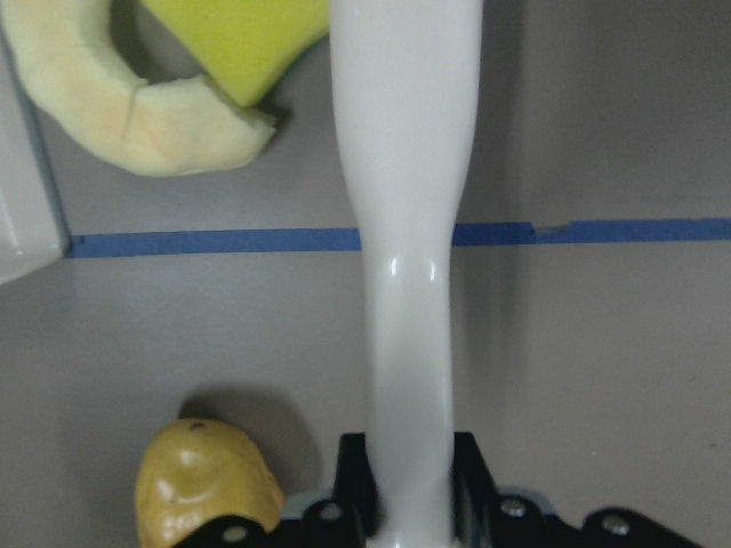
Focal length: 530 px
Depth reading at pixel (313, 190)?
about 8.6in
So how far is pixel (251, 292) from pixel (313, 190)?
about 2.1in
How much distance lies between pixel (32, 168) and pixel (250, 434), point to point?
about 5.8in
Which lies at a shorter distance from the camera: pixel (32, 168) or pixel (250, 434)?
pixel (32, 168)
